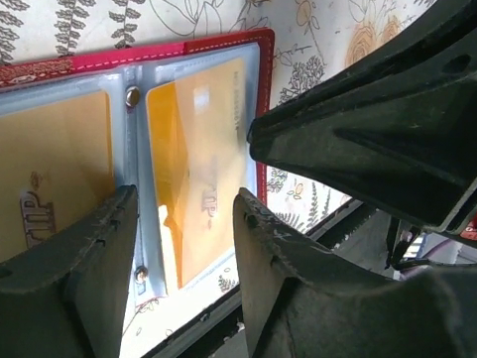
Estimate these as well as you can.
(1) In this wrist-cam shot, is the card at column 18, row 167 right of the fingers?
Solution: no
